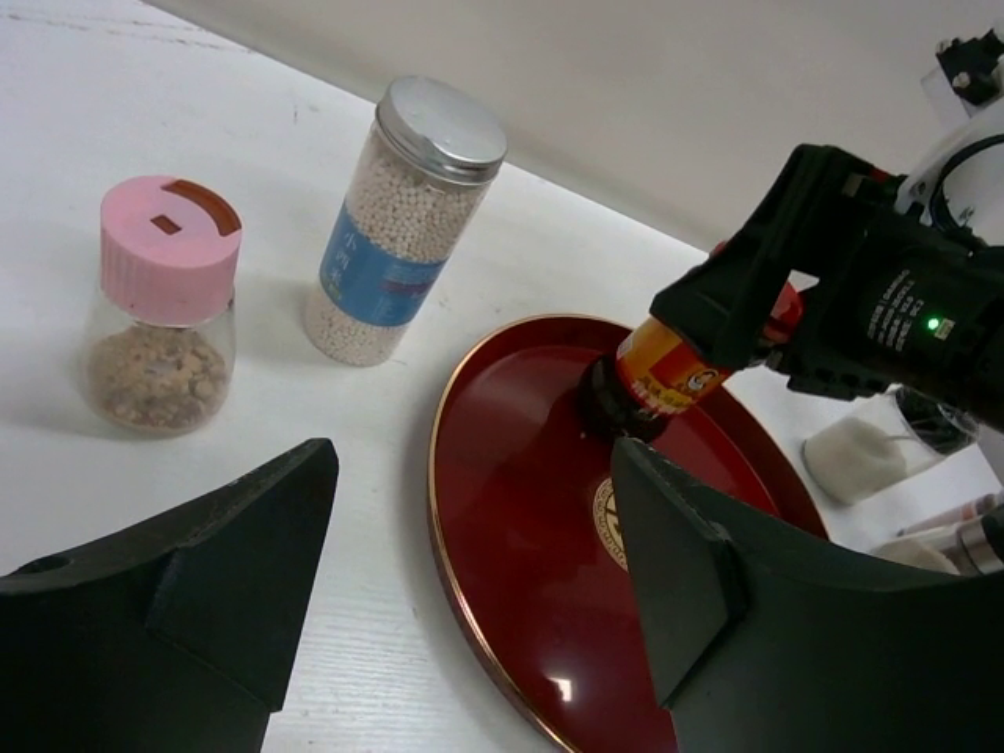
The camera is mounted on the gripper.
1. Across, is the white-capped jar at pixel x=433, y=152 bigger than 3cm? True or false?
True
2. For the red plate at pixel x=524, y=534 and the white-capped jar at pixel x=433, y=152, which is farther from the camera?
The red plate
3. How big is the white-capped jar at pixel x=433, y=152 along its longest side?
15.5cm
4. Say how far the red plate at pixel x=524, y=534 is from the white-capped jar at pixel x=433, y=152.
20.3cm
